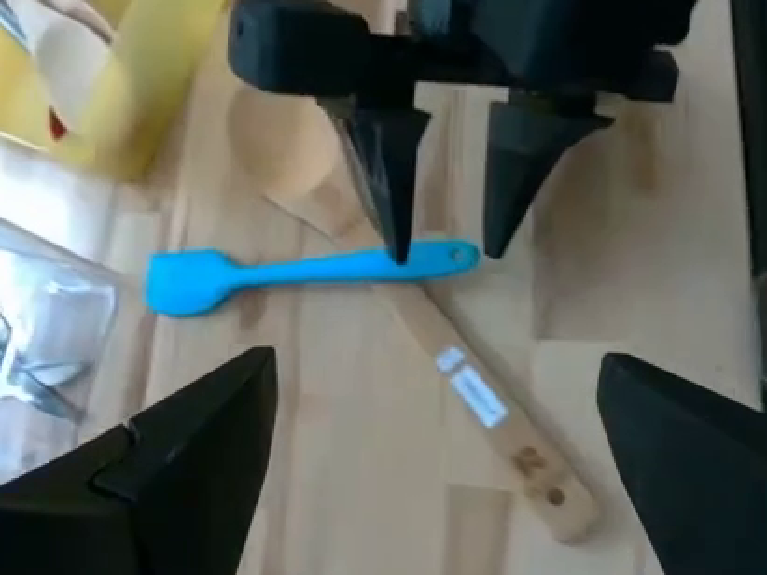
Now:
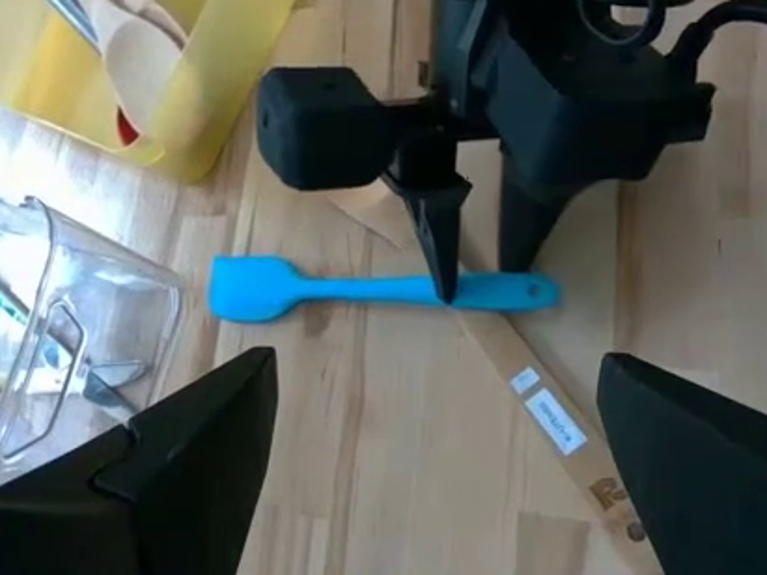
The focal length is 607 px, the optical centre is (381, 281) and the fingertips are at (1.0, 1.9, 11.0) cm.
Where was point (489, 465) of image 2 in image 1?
[419, 442]
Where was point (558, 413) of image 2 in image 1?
[482, 388]
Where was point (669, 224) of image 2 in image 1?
[581, 203]
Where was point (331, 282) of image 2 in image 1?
[265, 269]
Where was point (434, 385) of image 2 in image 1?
[365, 367]
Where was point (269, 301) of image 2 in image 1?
[205, 292]
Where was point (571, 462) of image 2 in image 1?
[494, 434]
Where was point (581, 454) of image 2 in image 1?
[503, 426]
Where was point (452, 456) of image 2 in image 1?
[383, 435]
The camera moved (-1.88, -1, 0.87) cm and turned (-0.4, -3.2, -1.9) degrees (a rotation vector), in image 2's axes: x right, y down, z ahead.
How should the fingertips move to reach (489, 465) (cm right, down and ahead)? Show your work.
In image 1: (419, 442)
Lens distortion: small
With the camera's turn undone = (419, 442) rotated by (0.4, 3.2, 1.9) degrees = (448, 440)
Shift in x = 448 - 489 = -41 px
Pixels from centre = 448 - 381 = 67 px
Depth = (focal length × move right - pixels from centre × move ahead) / shift = (607 × (-1.88) - 67 × 0.87) / (-41) = (-1141.16 - 58.29) / (-41) = -1199.45 / (-41) = 29.3 cm
Right of the camera = (x - centre x) × depth / focal length = (489 - 381) × 29.3 / 607 = 5.2 cm
Down from the camera = (y - centre y) × depth / focal length = (465 - 281) × 29.3 / 607 = 8.9 cm
From the fingertips = (right, down, depth) - fingertips = (5.2, 8.9, 29.3) - (1.0, 1.9, 11.0) = (4.2, 7.0, 18.3) cm
Between the fingers? no
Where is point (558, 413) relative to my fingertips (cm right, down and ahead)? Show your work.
In image 1: (482, 388)
Lens distortion: small
With the camera's turn undone = (482, 388) rotated by (0.4, 3.2, 1.9) degrees = (513, 389)
Shift in x = 513 - 558 = -45 px
Pixels from centre = 513 - 381 = 132 px
Depth = (focal length × move right - pixels from centre × move ahead) / shift = (607 × (-1.88) - 132 × 0.87) / (-45) = (-1141.16 - 114.84) / (-45) = -1256 / (-45) = 27.9 cm
Right of the camera = (x - centre x) × depth / focal length = (558 - 381) × 27.9 / 607 = 8.1 cm
Down from the camera = (y - centre y) × depth / focal length = (413 - 281) × 27.9 / 607 = 6.1 cm
From the fingertips = (right, down, depth) - fingertips = (8.1, 6.1, 27.9) - (1.0, 1.9, 11.0) = (7.1, 4.2, 16.9) cm
Between the fingers? no
